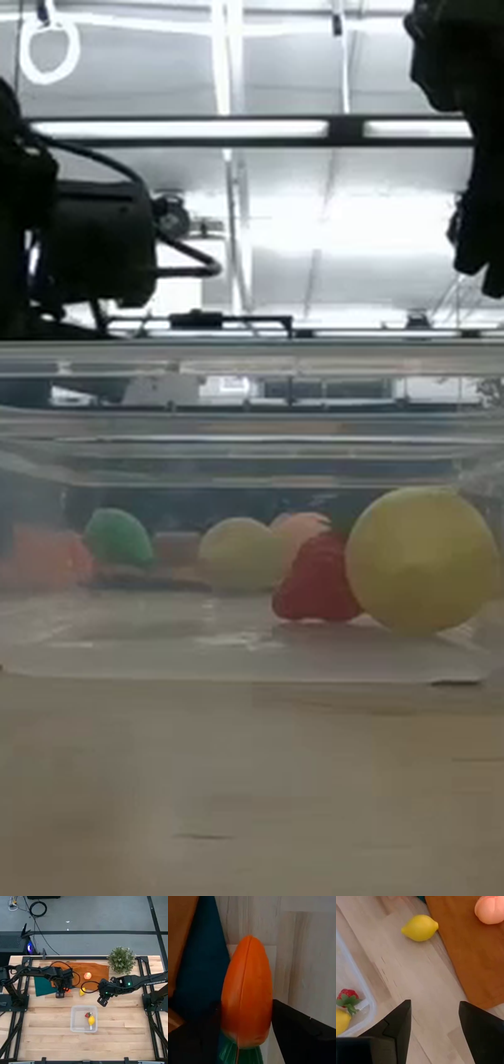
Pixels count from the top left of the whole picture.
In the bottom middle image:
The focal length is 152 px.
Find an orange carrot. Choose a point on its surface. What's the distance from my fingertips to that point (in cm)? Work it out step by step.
Where the fingertips would meet: at (246, 1008), depth: about 11.0 cm
Orange carrot: at (246, 991), depth: about 8.7 cm
Ahead = object depth - fingertip depth = 8.7 - 11.0 = -2.3 cm
Right of the fingertips: about -0.2 cm
Down from the fingertips: about -1.3 cm
Straight-line distance = sqrt(ahead^2 + right^2 + down^2) = sqrt((-2.3)^2 + (-0.2)^2 + (-1.3)^2) = 2.6 cm
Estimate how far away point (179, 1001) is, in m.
0.122
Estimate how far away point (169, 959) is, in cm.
11.4
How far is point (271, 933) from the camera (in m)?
0.120
